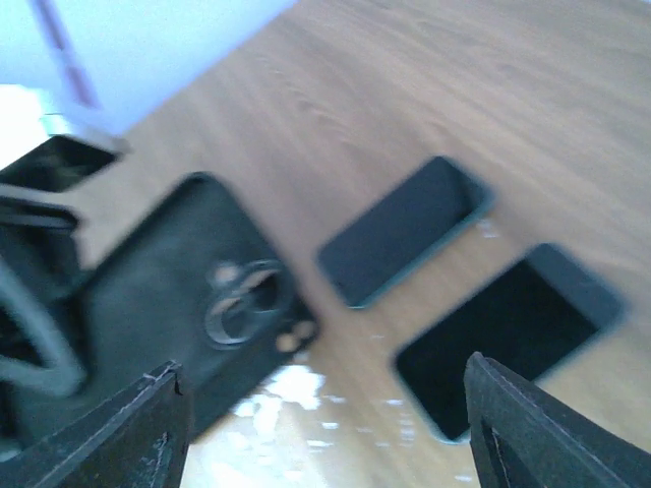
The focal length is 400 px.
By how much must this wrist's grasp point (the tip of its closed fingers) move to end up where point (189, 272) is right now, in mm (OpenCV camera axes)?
(-56, -22, 65)

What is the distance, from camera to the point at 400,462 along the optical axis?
0.258 metres

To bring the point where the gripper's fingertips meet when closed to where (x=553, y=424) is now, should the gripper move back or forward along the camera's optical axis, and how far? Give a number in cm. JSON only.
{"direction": "back", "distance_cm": 3.4}

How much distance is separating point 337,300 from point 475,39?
31.0 centimetres

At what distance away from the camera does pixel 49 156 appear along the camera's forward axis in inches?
6.58

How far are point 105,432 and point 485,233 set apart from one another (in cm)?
29.7

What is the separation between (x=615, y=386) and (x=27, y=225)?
1.102 ft

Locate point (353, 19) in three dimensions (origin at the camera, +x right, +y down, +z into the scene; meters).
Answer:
(0.034, -0.288, 0.503)

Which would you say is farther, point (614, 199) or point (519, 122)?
point (519, 122)

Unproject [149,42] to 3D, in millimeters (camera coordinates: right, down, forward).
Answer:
(-256, -293, 567)

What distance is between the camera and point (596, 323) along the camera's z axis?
0.247m

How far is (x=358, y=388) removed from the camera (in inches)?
11.40

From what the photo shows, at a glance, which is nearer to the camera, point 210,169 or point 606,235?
point 606,235

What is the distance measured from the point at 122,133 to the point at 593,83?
581 mm

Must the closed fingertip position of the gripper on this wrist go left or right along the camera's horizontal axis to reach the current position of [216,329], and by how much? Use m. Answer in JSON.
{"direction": "left", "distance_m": 0.045}

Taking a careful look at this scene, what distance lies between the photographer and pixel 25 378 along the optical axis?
0.552ft

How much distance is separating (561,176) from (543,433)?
0.991ft

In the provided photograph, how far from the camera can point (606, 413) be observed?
23.2 cm

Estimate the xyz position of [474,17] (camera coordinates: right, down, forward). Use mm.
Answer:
(160, -247, 427)

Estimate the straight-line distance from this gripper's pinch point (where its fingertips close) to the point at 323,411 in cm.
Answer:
21.4

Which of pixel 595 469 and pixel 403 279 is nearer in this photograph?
pixel 595 469

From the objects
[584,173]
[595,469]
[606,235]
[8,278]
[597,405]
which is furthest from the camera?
[584,173]

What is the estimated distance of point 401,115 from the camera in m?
0.399

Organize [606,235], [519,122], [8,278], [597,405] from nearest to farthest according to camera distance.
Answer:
[8,278] < [597,405] < [606,235] < [519,122]

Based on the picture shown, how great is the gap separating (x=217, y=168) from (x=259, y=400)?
0.887 ft

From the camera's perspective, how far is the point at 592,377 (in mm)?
242

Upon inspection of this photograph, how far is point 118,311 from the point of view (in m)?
0.167
